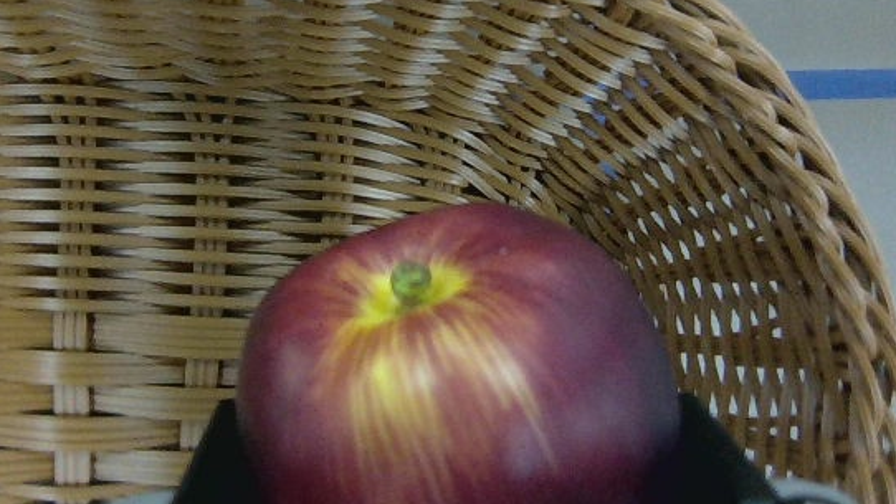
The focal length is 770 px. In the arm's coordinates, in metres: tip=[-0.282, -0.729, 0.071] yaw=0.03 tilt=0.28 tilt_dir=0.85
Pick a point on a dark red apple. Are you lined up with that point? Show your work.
Dark red apple: at (460, 404)
Where the gripper would land: (453, 425)
Error right in the picture ≈ -0.010 m
Error up in the picture ≈ 0.014 m
Picture right, in the arm's axes = (cos(yaw), sin(yaw)) = (cos(0.03), sin(0.03)) = (1.000, 0.030)
Picture up, in the arm's axes = (-sin(yaw), cos(yaw)) = (-0.030, 1.000)
Move = error right × picture right + error up × picture up = -0.010 × (1.000, 0.030) + 0.014 × (-0.030, 1.000) = (-0.010, 0.014) m
New position = tip + move = (-0.282, -0.729) + (-0.010, 0.014) = (-0.292, -0.715) m
Length of the move = √((-0.010)² + 0.014²) = 0.017 m
Lined up (within 0.02 m)? 0.017 < 0.02, so yes
